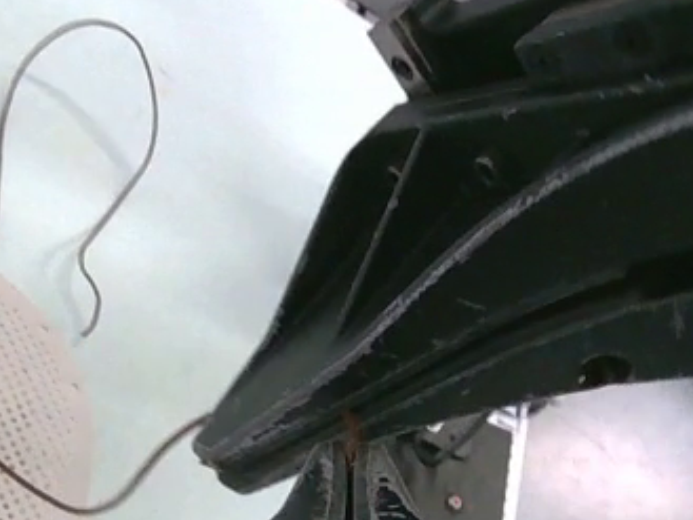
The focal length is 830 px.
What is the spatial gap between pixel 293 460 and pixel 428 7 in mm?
96

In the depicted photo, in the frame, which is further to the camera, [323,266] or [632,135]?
[323,266]

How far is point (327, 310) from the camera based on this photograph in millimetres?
171

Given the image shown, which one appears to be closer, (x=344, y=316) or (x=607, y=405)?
(x=344, y=316)

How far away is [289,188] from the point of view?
0.578 m

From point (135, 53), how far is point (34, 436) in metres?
0.300

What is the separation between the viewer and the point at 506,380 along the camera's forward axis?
0.481 ft

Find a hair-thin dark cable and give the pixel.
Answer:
(78, 506)

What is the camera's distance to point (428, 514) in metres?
0.503

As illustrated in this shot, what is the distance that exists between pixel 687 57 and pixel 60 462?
31.0 centimetres

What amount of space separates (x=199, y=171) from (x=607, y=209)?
17.50 inches

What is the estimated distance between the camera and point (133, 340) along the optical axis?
1.524 feet

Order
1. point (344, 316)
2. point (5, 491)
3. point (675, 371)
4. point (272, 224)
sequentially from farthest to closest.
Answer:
point (272, 224) → point (5, 491) → point (344, 316) → point (675, 371)

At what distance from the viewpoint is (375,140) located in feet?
0.603

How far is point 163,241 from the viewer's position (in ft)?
1.657

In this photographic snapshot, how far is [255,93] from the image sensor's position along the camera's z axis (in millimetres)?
602

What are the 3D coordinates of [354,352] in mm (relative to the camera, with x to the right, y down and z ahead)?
(1, 17, 147)

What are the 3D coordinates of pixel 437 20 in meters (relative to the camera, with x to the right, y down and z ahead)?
(0.019, -0.049, 0.175)
